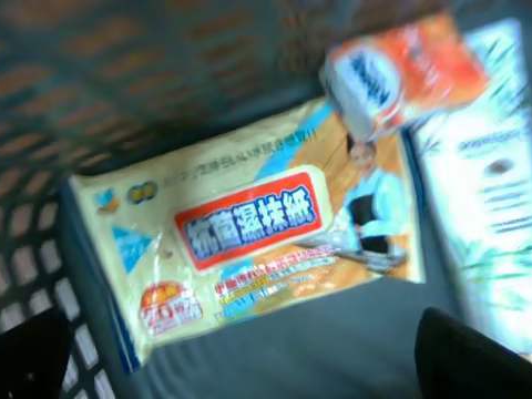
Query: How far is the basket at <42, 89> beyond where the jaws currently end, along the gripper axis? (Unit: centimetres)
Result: 7.0 cm
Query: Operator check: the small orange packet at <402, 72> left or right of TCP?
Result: right
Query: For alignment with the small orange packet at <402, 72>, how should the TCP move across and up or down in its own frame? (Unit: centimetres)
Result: 9.0 cm to the right; 4.9 cm up
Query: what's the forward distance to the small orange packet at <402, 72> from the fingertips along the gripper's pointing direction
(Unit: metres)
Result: 0.133 m
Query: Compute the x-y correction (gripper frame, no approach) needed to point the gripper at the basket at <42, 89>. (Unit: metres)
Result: 0.073 m to the left; 0.050 m up
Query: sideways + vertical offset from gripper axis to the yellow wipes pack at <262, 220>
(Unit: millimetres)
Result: 16 mm to the right; 34 mm down
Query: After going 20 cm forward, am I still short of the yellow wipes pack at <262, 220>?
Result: no
